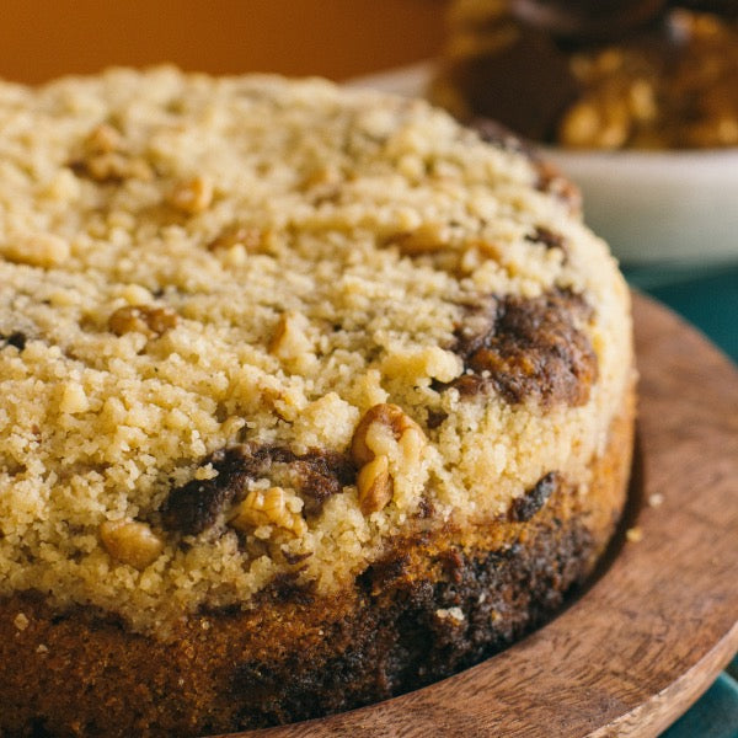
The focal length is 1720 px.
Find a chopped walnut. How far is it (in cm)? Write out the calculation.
Position in the image: (383, 448)
Edges: (365, 514), (396, 405)
Apparent size = √((396 - 365)² + (514 - 405)²) = 113 px
Physical size ≈ 2.3 cm
Distance from the camera = focal length · physical size / apparent size = 1720 · 2.3 / 113 = 35.0 cm
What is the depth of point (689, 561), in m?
0.401
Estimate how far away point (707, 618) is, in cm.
38.2
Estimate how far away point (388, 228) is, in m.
0.413
